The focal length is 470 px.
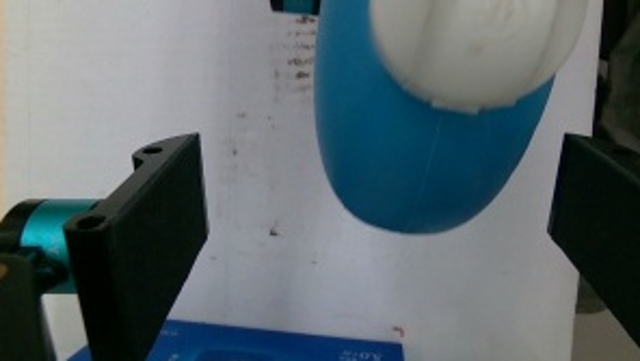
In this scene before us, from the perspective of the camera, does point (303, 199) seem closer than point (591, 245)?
No

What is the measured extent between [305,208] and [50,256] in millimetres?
329

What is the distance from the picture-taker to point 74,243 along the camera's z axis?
0.07m

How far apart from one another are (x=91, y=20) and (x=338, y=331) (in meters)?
0.34

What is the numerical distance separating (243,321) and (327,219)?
0.12 m

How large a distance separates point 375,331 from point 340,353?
42 millimetres

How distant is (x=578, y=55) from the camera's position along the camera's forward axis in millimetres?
366

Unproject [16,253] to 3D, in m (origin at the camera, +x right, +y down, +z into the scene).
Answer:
(-0.047, 0.011, 0.075)

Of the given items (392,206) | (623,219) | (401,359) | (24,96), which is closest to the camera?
(623,219)

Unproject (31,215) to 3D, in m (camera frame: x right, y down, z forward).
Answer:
(-0.048, 0.006, 0.080)

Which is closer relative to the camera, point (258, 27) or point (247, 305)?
point (258, 27)

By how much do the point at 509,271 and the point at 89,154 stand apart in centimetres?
37.4

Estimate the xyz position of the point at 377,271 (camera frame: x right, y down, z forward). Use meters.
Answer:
(0.049, 0.077, 0.404)

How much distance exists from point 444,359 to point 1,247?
0.40m

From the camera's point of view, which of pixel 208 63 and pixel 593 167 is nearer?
pixel 593 167

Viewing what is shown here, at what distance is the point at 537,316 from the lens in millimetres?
398

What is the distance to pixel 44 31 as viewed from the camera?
40.5cm

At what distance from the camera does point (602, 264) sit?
0.294ft

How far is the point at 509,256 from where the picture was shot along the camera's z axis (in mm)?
393

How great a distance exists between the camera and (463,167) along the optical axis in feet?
0.31

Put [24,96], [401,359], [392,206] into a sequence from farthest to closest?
[24,96] > [401,359] > [392,206]

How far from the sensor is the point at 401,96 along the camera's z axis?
0.09m

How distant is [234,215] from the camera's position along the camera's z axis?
0.41 metres
